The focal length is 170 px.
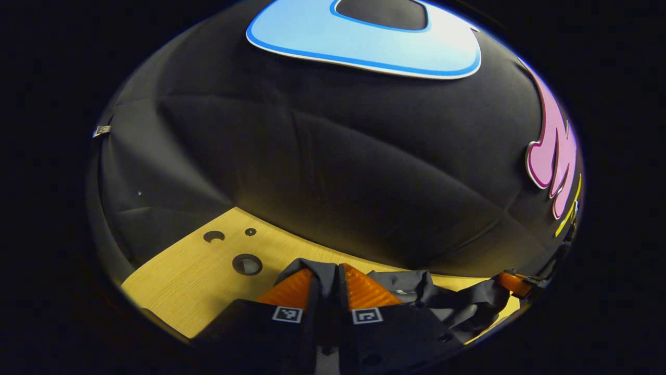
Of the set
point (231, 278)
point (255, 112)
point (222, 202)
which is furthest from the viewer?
point (222, 202)

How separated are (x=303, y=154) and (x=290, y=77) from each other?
0.104 metres

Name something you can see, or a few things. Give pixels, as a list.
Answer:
- dark grey fabric garment (447, 300)
- pale wooden table (197, 276)

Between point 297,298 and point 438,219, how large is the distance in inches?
7.83

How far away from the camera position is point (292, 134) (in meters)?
0.172

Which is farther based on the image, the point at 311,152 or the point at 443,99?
the point at 311,152

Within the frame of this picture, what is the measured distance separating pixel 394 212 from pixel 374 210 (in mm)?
26

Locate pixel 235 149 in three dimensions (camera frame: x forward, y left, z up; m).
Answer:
(0.208, 0.144, 0.070)

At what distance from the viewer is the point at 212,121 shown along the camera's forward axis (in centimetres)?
18.2

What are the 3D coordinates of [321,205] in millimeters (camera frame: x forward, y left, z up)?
(237, 17, -22)

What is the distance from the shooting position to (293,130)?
0.552 feet

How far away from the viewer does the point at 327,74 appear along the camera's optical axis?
0.123m

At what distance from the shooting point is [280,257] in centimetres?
27.9

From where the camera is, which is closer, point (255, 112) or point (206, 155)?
point (255, 112)

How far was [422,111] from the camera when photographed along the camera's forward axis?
0.405ft

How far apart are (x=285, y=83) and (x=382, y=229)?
0.825 feet

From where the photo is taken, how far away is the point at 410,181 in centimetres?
16.8

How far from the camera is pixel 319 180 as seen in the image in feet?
0.674
